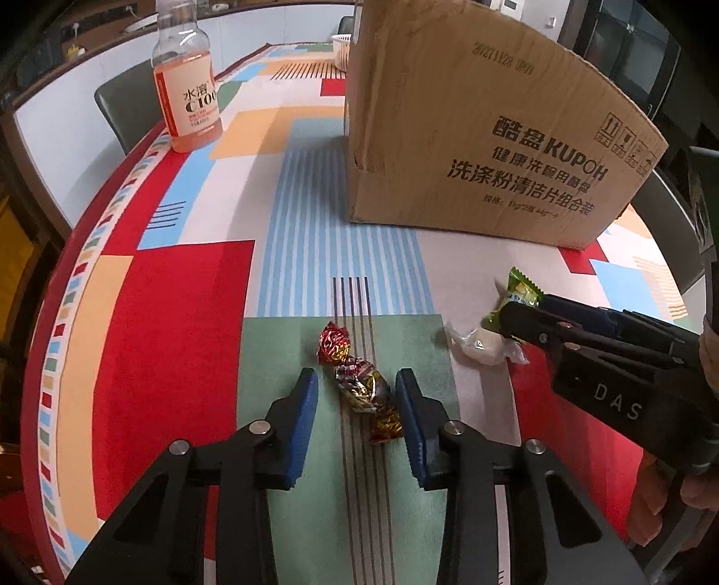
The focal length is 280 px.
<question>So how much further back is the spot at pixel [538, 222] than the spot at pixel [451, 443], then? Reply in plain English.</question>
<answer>9.8 centimeters behind.</answer>
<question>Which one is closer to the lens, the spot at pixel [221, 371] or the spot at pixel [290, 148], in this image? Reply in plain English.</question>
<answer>The spot at pixel [221, 371], by the look of it.</answer>
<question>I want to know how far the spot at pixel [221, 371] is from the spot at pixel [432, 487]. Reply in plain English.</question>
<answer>Looks like 11.0 centimeters.</answer>
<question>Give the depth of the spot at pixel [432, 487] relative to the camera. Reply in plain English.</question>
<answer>It's about 6.5 centimeters away.</answer>
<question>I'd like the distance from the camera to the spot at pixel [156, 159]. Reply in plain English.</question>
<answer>Close to 21.0 centimeters.</answer>
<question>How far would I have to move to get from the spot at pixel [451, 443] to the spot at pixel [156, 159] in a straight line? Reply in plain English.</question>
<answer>Straight line: 34.6 centimeters.</answer>
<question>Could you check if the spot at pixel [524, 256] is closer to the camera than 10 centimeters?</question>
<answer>no</answer>
